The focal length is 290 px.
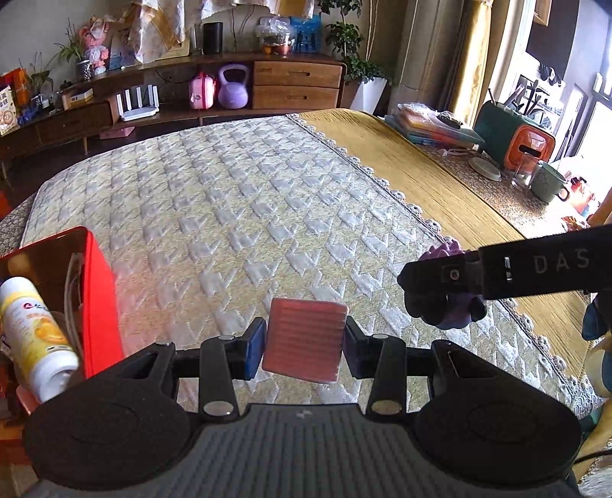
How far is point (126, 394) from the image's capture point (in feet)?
0.184

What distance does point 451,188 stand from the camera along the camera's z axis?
0.432 m

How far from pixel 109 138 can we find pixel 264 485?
2086 millimetres

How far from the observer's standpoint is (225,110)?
143.4cm

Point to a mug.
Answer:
[549,181]

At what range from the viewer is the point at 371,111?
5.431ft

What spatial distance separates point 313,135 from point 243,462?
1.721ft

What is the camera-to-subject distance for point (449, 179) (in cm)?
45.3

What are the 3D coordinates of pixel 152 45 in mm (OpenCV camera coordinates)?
(-885, -1237, 1176)

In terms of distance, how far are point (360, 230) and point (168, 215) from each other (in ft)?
0.741

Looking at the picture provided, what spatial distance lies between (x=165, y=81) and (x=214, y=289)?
1831 mm

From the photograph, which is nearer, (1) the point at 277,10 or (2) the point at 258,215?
(2) the point at 258,215

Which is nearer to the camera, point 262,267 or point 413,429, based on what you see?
point 413,429

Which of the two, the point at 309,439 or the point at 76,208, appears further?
the point at 76,208

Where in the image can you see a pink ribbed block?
(303, 339)

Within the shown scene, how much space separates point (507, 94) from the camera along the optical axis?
3.950ft

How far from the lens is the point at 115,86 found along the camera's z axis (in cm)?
121.4

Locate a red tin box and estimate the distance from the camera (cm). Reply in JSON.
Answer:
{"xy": [98, 291], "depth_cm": 18.3}

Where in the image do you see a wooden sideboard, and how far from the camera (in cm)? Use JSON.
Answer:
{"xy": [229, 81], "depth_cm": 137.5}

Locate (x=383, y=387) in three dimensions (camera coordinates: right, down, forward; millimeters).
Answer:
(21, 35, 69)

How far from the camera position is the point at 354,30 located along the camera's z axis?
1.317 m

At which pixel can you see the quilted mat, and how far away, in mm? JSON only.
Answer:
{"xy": [229, 214], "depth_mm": 322}
